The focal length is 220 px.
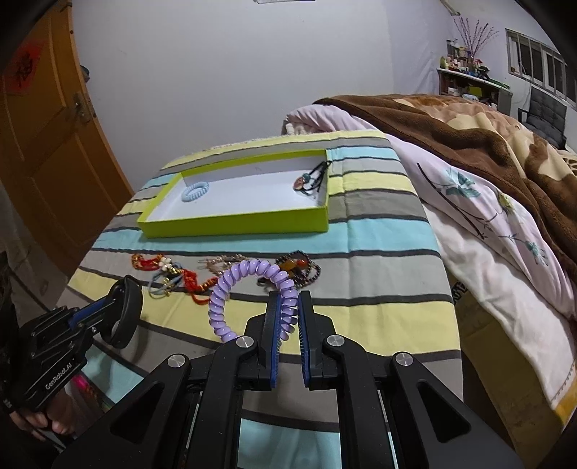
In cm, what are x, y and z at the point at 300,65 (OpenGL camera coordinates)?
(8.9, 114.6, -109.9)

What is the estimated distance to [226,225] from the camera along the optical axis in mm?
254

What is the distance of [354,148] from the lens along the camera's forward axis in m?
0.370

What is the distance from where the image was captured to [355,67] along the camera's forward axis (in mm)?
1188

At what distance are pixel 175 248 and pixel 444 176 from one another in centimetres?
48.4

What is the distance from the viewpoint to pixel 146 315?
203mm

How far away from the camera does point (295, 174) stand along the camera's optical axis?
0.341m

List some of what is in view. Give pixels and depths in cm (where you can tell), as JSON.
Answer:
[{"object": "orange door", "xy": [47, 144]}, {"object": "light blue spiral tie", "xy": [195, 190]}, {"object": "green box", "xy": [238, 224], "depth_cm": 24.9}, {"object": "charm", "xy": [310, 179]}, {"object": "purple spiral hair tie", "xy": [234, 285]}, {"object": "dark bead bracelet", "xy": [299, 267]}]

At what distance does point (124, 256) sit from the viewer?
0.287 metres

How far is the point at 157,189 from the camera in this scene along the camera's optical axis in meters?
0.437

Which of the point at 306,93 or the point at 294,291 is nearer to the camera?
the point at 294,291

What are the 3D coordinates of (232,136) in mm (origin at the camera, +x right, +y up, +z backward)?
(-355, 685, -1296)

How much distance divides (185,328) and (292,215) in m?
0.158

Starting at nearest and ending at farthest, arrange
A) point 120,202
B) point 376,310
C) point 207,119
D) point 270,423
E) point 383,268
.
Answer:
point 270,423 < point 376,310 < point 383,268 < point 120,202 < point 207,119

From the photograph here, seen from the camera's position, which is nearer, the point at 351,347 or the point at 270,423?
the point at 351,347

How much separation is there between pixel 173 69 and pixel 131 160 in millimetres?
650

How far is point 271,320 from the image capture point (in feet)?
0.294

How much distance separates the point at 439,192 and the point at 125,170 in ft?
5.401
